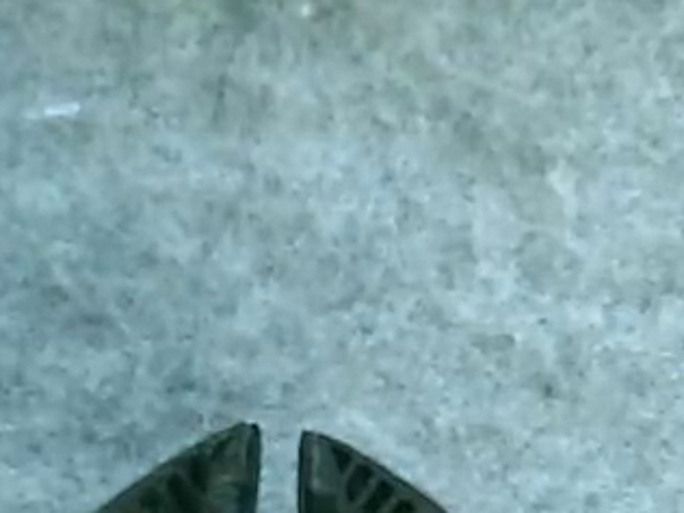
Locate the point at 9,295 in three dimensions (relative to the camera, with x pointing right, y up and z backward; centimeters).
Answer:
(-4.5, -0.5, -13.3)

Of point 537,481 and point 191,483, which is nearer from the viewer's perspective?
point 191,483

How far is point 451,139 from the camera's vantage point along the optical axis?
5.54 inches

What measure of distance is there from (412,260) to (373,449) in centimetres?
2.7

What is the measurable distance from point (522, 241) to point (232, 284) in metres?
0.042

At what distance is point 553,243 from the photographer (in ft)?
0.460

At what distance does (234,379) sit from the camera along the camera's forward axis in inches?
5.28

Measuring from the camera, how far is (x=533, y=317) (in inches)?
5.47

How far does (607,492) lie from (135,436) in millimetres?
66

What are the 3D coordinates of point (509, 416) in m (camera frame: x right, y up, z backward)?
(0.024, -0.023, -0.137)

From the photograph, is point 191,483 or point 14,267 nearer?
point 191,483

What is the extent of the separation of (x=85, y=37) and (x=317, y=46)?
3.2cm

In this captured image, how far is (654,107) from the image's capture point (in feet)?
0.472

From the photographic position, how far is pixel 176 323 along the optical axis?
134mm

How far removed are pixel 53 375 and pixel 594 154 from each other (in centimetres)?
8.2

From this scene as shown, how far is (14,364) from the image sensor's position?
5.18 inches

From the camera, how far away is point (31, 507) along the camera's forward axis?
130 millimetres

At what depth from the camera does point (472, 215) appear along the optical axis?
14.0 centimetres

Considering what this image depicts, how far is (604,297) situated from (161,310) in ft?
0.207

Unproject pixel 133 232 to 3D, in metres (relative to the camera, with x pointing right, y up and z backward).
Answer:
(-0.029, 0.003, -0.135)
